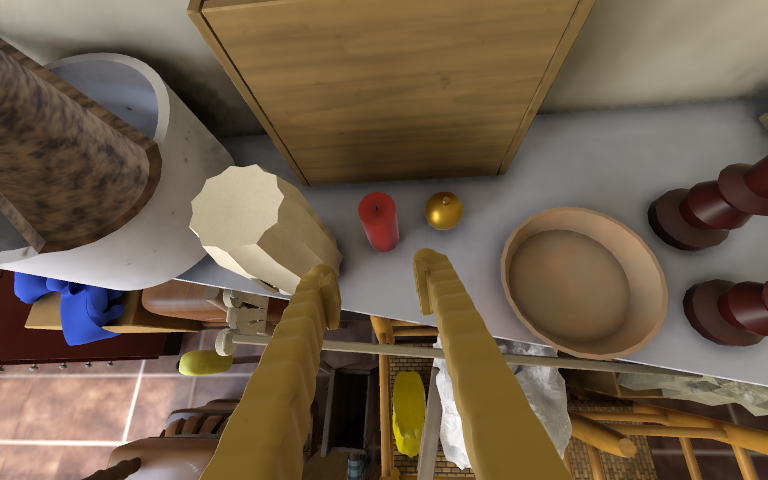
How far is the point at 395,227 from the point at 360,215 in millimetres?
49

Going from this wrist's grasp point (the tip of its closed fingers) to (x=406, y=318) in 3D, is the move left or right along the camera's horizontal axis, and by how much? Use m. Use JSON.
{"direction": "right", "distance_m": 0.034}

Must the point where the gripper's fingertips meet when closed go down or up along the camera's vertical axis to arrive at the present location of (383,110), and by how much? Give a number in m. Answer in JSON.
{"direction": "up", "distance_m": 0.169}

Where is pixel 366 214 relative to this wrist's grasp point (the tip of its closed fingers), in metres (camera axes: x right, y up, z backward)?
(-0.013, 0.062, -0.092)

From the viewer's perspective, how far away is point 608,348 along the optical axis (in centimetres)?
31.5

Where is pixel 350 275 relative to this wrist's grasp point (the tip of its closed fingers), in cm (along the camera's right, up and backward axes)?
(-3.9, -1.4, -16.4)

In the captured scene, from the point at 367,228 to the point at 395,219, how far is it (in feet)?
0.110

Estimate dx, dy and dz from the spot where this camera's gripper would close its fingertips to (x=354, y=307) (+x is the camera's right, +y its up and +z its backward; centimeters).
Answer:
(-3.2, -5.3, -14.9)

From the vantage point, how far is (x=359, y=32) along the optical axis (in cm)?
23.2

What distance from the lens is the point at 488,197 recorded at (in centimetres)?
41.6

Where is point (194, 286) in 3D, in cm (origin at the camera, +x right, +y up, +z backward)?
(-44.3, -10.9, -68.9)

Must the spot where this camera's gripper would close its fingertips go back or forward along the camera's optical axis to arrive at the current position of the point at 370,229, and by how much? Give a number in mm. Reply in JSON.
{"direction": "forward", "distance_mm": 99}

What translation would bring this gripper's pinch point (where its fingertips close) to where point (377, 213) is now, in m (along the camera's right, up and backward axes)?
(-0.001, 0.063, -0.095)

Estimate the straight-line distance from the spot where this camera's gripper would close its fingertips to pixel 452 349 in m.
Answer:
0.125

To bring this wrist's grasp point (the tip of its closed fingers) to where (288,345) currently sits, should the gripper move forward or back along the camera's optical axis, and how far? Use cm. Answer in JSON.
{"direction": "back", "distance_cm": 10.4}

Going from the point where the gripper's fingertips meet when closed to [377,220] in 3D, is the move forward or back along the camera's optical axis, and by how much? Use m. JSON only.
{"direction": "forward", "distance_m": 0.088}

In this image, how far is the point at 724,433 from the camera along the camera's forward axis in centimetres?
60.0

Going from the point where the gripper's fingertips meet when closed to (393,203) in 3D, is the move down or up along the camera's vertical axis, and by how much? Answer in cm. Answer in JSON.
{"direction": "up", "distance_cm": 7.4}

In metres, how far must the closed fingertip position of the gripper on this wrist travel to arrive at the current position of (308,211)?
0.112

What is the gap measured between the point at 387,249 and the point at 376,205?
91 millimetres
